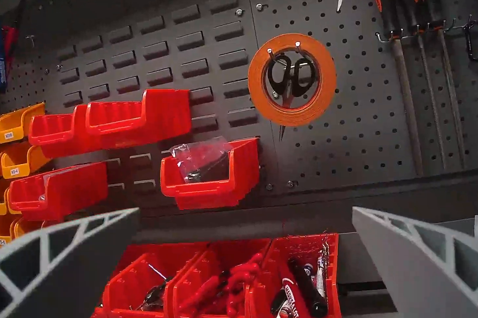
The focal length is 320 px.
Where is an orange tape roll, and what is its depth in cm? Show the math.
Location: (302, 115)
Edges: (292, 33), (292, 126)
Span in the image = 126 − 33 = 93 px
True span ≈ 11.8 cm
Distance from the camera = focal length × true span / span in the image = 320 × 11.8 / 93 = 40.6 cm
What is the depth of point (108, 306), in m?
0.421
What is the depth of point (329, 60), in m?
0.393
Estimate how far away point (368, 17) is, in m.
0.484
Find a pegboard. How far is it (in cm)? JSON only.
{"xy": [168, 16], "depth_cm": 57.9}
